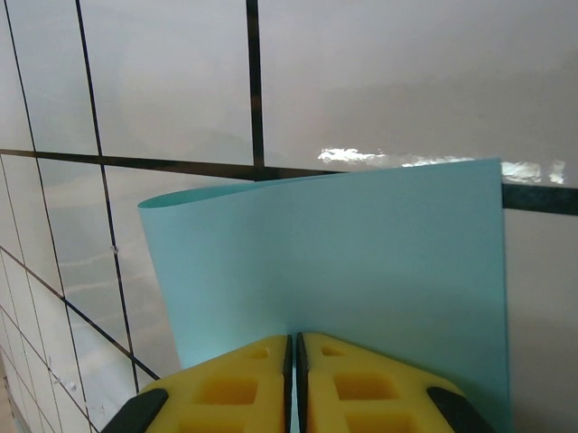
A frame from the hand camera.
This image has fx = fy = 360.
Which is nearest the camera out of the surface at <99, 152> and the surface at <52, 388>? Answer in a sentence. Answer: Measured from the camera, the closer of the surface at <99, 152> and the surface at <52, 388> is the surface at <99, 152>.
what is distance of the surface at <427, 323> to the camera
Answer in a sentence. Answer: The range from the camera to the surface at <427, 323> is 6.9 centimeters.
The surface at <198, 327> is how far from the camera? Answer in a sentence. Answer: From where the picture was taken, the surface at <198, 327> is about 11.4 centimeters away.
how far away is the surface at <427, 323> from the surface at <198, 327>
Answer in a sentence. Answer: Going straight from the surface at <198, 327> to the surface at <427, 323> covers 7.3 centimeters.
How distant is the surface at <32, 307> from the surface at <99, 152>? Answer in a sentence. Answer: The distance of the surface at <99, 152> from the surface at <32, 307> is about 25.4 centimeters.
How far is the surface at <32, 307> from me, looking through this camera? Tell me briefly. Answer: The surface at <32, 307> is at a depth of 32.5 centimeters.
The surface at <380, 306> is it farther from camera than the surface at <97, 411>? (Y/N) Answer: N
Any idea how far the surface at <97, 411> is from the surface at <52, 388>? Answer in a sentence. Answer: Going straight from the surface at <97, 411> to the surface at <52, 388> covers 13.2 centimeters.
